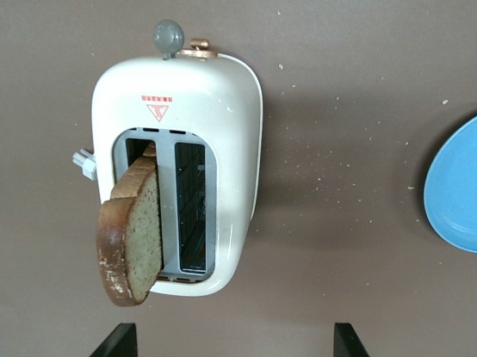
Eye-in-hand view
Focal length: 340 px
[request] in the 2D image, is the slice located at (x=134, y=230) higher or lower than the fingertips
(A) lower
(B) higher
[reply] B
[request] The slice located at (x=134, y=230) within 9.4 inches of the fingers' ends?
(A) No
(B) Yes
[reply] B
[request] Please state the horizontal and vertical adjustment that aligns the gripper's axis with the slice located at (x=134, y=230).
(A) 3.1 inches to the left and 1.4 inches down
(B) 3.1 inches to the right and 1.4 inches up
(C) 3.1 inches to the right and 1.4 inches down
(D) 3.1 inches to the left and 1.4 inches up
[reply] D
